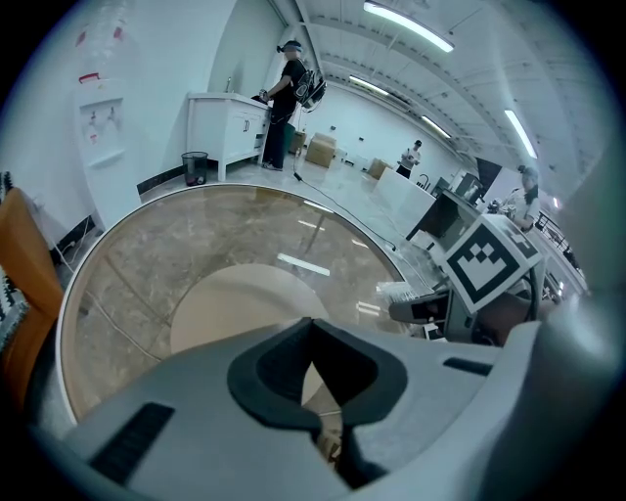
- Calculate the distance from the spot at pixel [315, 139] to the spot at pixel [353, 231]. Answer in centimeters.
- I'd say 344.6 cm.
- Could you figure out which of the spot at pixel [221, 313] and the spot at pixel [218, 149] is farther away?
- The spot at pixel [218, 149] is more distant.
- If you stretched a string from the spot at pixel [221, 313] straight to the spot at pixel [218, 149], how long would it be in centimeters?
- Best guess: 141.4 cm.
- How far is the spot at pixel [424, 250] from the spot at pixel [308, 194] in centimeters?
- About 164.7 cm apart.
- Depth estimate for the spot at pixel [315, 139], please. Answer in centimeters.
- Around 288.8 cm.
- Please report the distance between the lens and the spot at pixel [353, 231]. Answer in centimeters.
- Roughly 40.8 cm.
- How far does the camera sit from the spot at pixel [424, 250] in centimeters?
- Approximately 165.6 cm.
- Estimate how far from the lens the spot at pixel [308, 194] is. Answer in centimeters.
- Its depth is about 164.0 cm.
